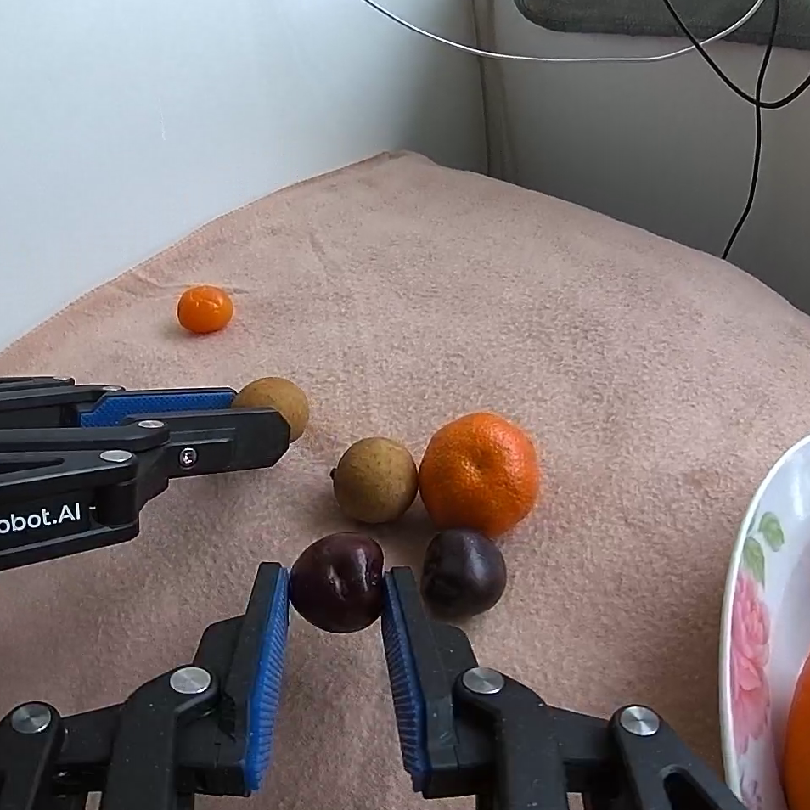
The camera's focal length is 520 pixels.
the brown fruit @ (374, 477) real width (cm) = 2.6
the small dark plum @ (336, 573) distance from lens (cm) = 11.6
